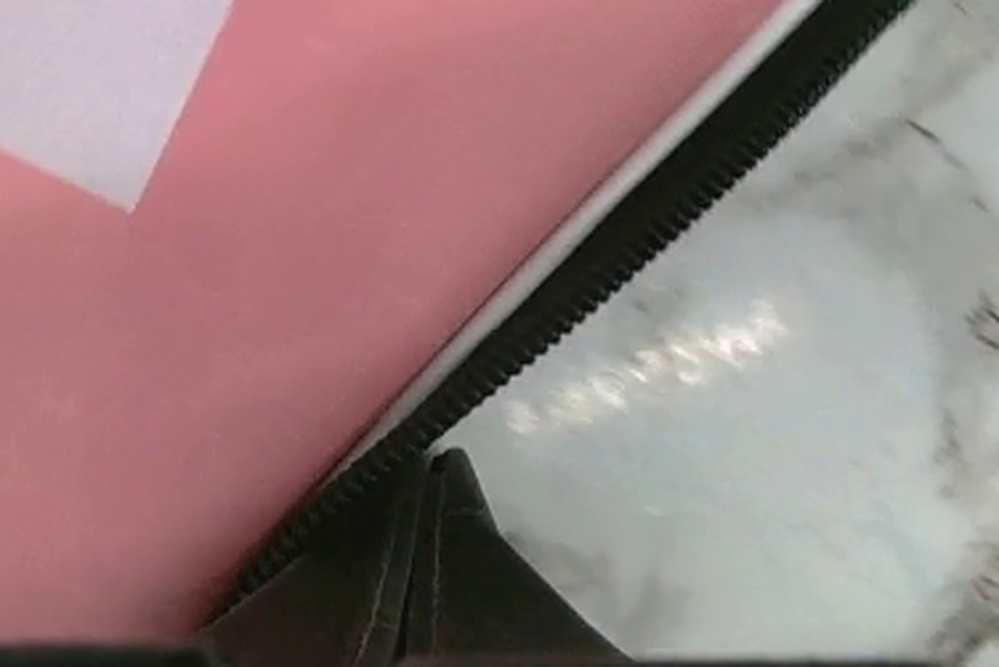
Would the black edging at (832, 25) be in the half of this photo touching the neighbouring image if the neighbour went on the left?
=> no
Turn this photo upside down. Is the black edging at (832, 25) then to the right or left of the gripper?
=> left
